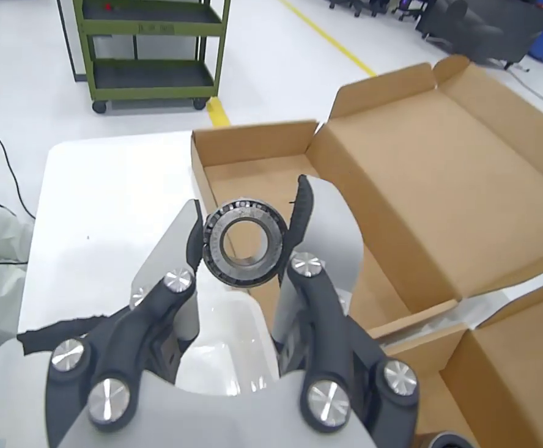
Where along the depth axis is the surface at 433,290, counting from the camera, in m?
Somewhere near 0.346 m.
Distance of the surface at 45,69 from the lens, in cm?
148.1 cm.
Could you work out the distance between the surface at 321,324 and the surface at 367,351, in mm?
That's roughly 17 mm.
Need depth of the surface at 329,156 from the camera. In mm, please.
Looks like 468 mm.
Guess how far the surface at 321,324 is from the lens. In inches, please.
About 2.9 in.
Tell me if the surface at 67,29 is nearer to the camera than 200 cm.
yes
